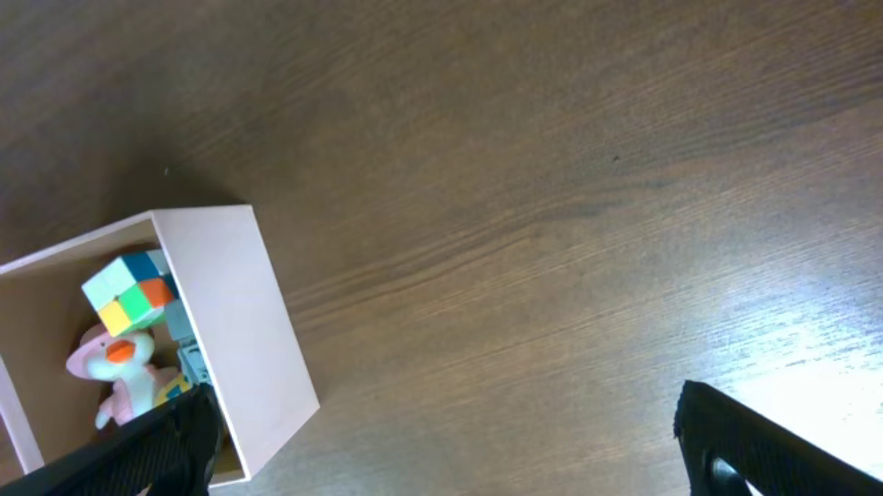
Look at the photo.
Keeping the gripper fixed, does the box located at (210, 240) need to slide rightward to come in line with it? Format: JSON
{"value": true}

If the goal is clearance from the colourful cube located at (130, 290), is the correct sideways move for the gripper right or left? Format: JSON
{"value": "right"}

